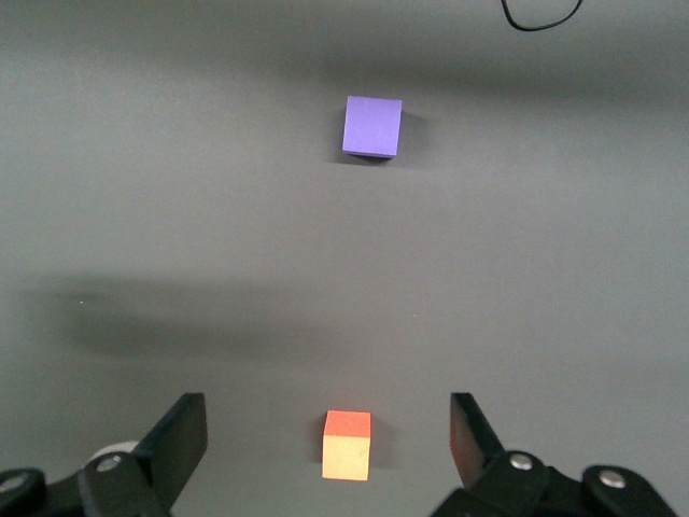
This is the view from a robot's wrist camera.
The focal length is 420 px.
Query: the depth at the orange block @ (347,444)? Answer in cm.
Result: 53.1 cm.
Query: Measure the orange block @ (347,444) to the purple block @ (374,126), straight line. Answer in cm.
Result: 39.1 cm.
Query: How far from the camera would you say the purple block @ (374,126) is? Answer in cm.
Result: 46.3 cm.
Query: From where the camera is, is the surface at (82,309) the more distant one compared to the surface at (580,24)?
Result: Yes.
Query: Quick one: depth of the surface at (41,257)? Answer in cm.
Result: 57.1 cm.
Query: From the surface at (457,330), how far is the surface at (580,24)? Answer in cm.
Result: 40.2 cm.
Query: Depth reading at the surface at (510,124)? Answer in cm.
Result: 51.2 cm.
